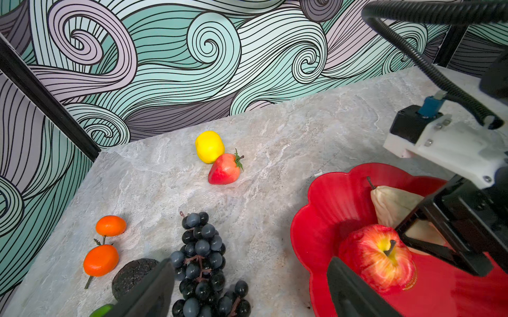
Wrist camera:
### To make the centring error on the red apple worse, should the camera be rotated right or left?
Left.

### Which vertical line of a 3x3 composition grid lies farther from the red apple: left or right?
Left.

